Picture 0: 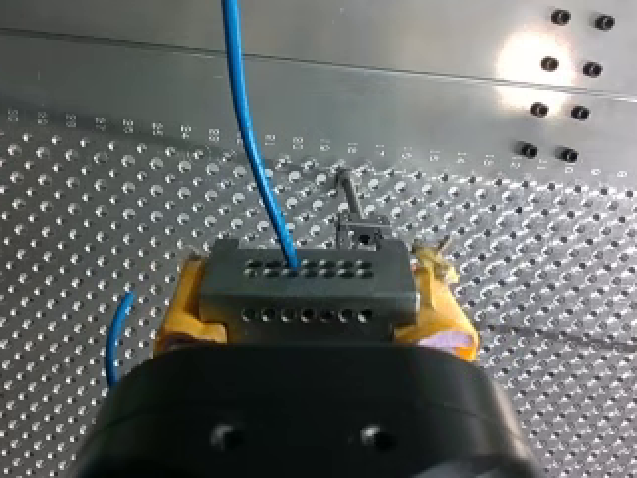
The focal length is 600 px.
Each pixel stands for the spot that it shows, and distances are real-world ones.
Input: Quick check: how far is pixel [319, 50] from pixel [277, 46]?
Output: 2.9 cm.
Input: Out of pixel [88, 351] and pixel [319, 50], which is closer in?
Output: Pixel [319, 50].
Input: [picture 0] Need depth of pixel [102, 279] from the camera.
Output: 46.5 cm.
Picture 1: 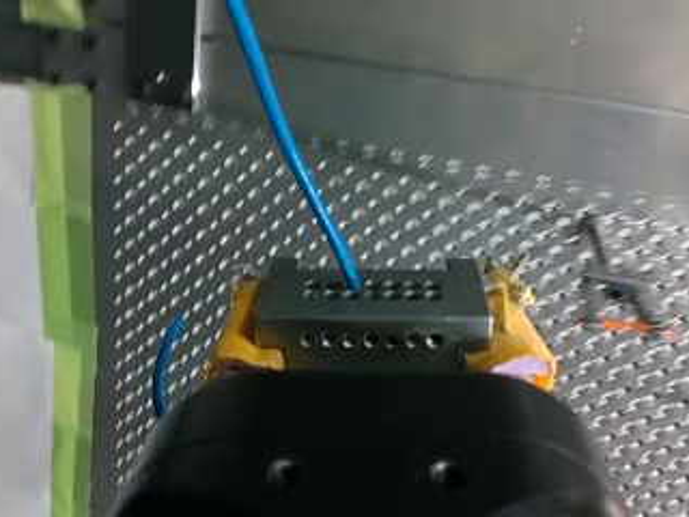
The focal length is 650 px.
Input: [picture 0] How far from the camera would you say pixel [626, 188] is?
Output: 45.4 cm.
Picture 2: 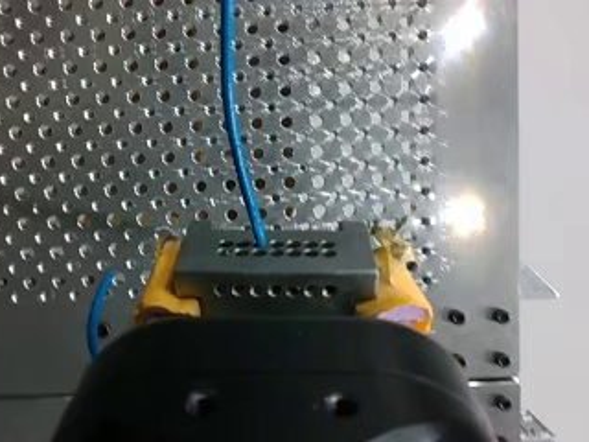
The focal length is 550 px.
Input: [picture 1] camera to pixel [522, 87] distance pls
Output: 41.3 cm.
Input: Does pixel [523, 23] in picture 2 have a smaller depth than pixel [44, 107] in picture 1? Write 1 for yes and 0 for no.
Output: 1
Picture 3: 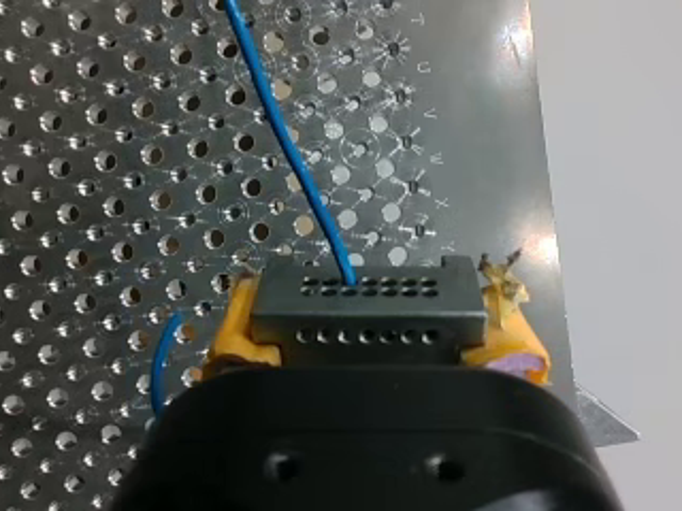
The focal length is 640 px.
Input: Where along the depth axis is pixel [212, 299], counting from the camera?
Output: 29.7 cm.
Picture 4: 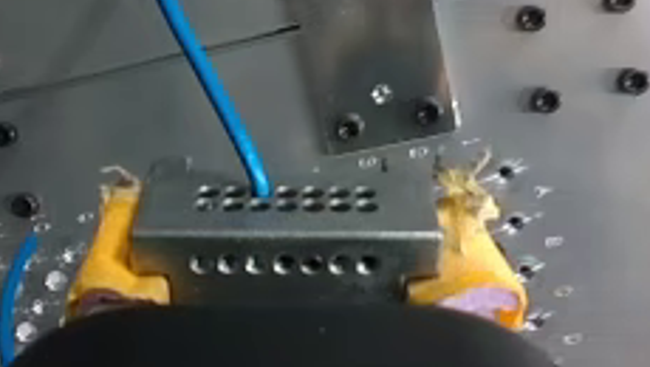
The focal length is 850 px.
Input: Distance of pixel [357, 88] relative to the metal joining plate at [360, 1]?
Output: 3.4 cm.
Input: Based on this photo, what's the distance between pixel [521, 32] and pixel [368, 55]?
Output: 5.8 cm.
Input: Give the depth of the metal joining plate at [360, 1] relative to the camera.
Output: 32.7 cm.
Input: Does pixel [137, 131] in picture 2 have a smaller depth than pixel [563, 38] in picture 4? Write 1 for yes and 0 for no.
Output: 0
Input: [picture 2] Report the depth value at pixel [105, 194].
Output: 37.4 cm.
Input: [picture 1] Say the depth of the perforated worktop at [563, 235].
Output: 43.4 cm.
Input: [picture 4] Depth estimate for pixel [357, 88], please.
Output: 33.4 cm.
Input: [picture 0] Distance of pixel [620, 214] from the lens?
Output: 46.2 cm.
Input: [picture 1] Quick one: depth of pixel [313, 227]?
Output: 47.9 cm.
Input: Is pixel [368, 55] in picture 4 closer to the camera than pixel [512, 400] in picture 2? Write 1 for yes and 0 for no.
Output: 1
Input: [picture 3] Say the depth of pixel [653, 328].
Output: 30.5 cm.
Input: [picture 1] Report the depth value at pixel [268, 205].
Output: 48.3 cm.
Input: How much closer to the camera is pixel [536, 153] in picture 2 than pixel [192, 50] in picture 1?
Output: 7.0 cm.
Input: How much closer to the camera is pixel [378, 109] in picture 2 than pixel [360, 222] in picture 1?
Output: 9.4 cm.
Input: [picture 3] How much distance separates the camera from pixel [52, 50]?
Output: 29.2 cm.
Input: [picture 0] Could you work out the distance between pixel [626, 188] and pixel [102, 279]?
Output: 40.4 cm.
